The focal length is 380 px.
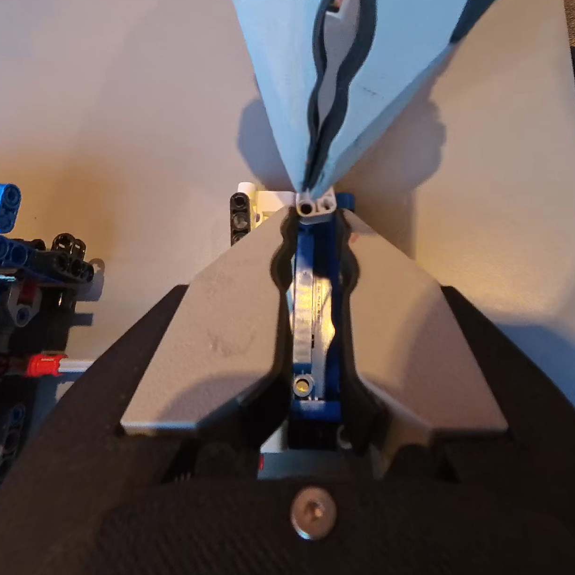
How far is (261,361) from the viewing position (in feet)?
0.26

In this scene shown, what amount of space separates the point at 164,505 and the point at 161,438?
0.01 m

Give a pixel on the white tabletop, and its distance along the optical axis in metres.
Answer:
(87, 90), 0.174 metres

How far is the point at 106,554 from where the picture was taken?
5.2 centimetres

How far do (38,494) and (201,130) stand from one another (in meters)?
0.15

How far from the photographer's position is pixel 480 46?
0.570ft

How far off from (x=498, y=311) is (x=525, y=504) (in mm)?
111

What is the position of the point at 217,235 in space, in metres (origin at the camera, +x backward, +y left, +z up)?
(-0.160, 0.029, 0.024)

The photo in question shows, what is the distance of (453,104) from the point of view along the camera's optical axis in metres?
0.17

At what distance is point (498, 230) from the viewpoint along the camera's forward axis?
0.514ft

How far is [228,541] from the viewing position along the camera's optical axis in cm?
5.2

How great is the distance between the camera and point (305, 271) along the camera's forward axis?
0.14m

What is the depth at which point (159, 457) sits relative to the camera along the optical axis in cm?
6.5

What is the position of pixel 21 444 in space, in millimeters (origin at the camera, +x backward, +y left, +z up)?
(-149, 92, -53)

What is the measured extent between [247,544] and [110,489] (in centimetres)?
2.3
